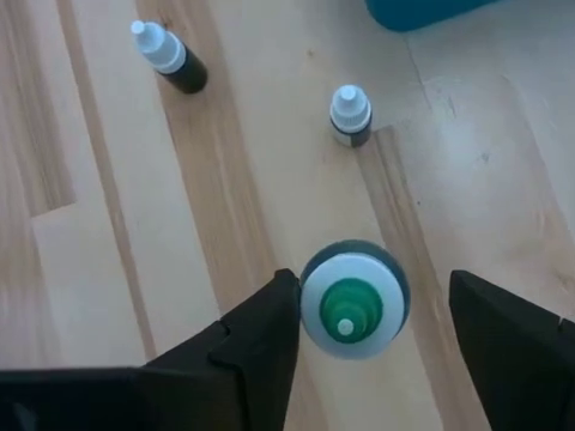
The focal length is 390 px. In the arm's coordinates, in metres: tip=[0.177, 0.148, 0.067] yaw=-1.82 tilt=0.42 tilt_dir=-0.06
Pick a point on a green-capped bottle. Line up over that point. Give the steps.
Green-capped bottle: at (352, 301)
Where the gripper would land: (376, 284)
Error right in the picture ≈ -0.007 m
Error up in the picture ≈ -0.003 m
Picture right, in the arm's axes = (cos(yaw), sin(yaw)) = (cos(-1.82), sin(-1.82)) = (-0.247, -0.969)
Picture up, in the arm's axes = (-sin(yaw), cos(yaw)) = (0.969, -0.247)
Move = error right * picture right + error up * picture up = -0.007 * (-0.247, -0.969) + (-0.003) * (0.969, -0.247) = (-0.001, 0.008) m
Goal = tip + move = (0.177, 0.148) + (-0.001, 0.008) = (0.176, 0.156) m
Length of the move = sqrt((-0.001)^2 + 0.008^2) = 0.008 m
Lined up already (within 0.02 m)? 0.008 < 0.02, so yes
